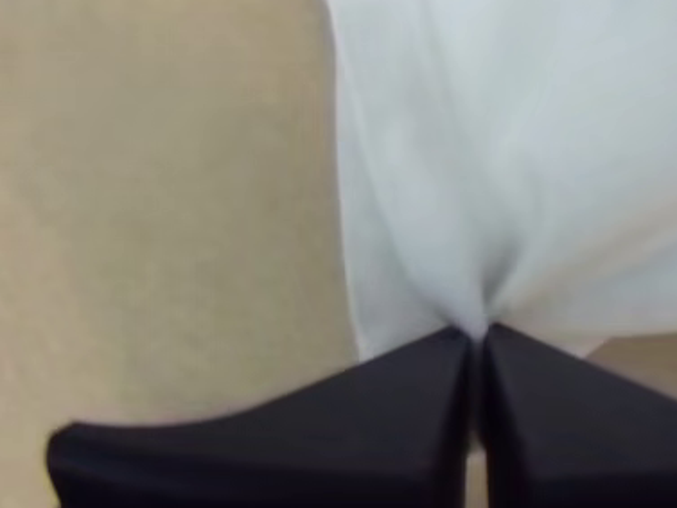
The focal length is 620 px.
Q1. closer to camera: the surface at x=259, y=474 or the surface at x=304, y=171?
(a) the surface at x=259, y=474
(b) the surface at x=304, y=171
A1. (a) the surface at x=259, y=474

Q2. Where along the depth axis is the surface at x=406, y=173, counting from the camera?
(a) 2.6 cm
(b) 9.1 cm
(c) 17.0 cm
(d) 4.9 cm
A2. (c) 17.0 cm

Q3. By how much does the camera's distance to the surface at x=52, y=268 exceed its distance to the surface at x=607, y=218?
(a) 18.6 cm
(b) 6.0 cm
(c) 32.7 cm
(d) 10.5 cm
A3. (b) 6.0 cm

Q4. How far into the scene is the surface at x=241, y=356, counting from the camera?
(a) 166.8 cm
(b) 21.0 cm
(c) 42.0 cm
(d) 83.7 cm
A4. (b) 21.0 cm

